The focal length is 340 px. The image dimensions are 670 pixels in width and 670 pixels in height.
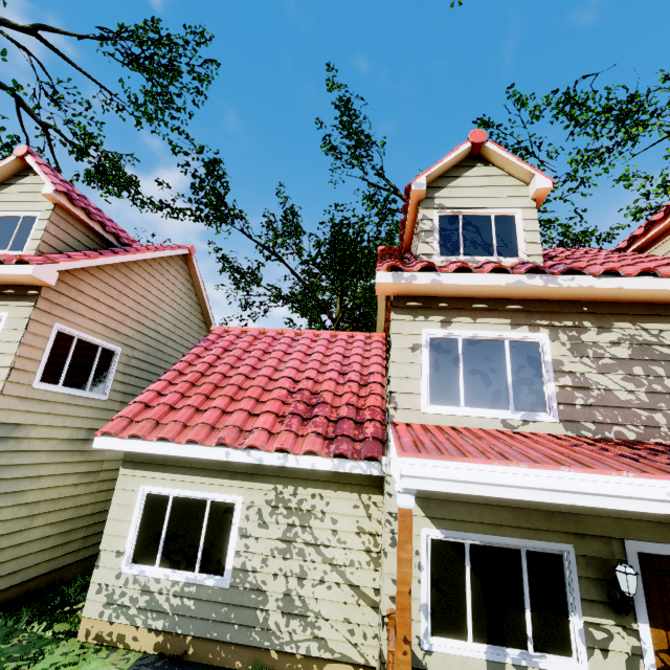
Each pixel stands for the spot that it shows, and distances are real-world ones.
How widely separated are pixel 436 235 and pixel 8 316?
8.55m

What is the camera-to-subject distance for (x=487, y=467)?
3.11 meters

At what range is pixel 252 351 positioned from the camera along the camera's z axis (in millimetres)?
8898

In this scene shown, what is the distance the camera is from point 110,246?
910 cm

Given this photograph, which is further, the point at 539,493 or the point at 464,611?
the point at 464,611

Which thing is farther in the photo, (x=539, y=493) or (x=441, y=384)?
(x=441, y=384)

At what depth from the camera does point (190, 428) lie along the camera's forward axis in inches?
247

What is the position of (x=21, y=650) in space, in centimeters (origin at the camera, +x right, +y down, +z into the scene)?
(-494, 497, 527)

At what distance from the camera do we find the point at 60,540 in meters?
7.50

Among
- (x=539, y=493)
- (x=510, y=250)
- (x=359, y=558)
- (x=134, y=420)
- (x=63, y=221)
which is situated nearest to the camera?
(x=539, y=493)

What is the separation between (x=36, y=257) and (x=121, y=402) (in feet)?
13.8

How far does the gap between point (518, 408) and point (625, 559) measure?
2194mm

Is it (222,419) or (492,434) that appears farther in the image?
(222,419)

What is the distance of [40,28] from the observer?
57.6 feet

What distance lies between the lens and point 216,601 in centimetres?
555

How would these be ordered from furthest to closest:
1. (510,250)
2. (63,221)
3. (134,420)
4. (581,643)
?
(63,221) > (134,420) > (510,250) > (581,643)

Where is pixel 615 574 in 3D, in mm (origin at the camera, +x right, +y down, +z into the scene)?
(3647, 3116, 4363)

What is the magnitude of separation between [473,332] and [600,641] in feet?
13.9

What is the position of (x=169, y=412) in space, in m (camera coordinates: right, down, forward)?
(-3.30, 1.55, 6.67)

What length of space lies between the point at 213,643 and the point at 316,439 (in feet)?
11.7

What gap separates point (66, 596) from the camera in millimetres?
7086

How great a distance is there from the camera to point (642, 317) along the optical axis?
5.36m

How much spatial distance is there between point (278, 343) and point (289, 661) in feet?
20.8
